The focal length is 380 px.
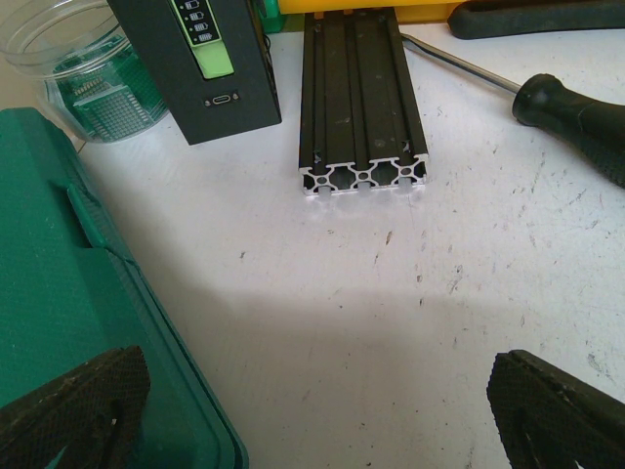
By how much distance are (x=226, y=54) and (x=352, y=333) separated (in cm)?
14.7

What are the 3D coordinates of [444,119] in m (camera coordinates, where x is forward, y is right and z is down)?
(0.203, 0.068, -0.064)

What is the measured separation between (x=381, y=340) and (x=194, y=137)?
158 millimetres

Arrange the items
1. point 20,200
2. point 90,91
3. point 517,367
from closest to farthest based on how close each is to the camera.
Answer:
point 517,367, point 20,200, point 90,91

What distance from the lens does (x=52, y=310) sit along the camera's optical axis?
4.79 inches

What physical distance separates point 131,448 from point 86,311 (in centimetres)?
4.9

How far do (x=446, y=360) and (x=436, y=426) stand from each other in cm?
2.3

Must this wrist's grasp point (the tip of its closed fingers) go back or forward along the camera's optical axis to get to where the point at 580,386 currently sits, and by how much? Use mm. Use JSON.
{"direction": "back", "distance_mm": 23}

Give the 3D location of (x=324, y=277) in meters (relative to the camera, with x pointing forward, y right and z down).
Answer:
(0.163, 0.003, 0.016)

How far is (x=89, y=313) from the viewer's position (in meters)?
0.119

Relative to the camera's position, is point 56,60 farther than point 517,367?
Yes

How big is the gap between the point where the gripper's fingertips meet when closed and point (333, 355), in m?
0.050

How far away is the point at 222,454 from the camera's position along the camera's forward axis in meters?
0.106

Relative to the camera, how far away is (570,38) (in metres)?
0.225

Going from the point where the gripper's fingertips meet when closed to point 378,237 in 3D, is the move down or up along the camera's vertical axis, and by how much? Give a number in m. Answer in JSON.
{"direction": "up", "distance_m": 0.034}

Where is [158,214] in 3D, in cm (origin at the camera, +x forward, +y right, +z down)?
(19.9, -8.4, -1.3)

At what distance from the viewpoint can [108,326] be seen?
0.117 meters

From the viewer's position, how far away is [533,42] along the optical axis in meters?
0.228

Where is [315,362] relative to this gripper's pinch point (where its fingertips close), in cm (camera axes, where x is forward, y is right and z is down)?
(4.8, -0.2, 1.3)

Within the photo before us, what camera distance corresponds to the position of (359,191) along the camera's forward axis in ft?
0.608

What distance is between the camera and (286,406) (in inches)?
5.37

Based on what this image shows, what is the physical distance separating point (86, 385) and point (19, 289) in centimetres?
7.6

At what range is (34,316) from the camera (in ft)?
0.399

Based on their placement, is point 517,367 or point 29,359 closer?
point 517,367

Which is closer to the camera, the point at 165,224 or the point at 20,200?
the point at 20,200

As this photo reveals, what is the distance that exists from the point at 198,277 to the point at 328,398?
0.260 ft

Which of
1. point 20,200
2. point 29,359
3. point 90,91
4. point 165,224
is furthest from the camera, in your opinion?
point 90,91
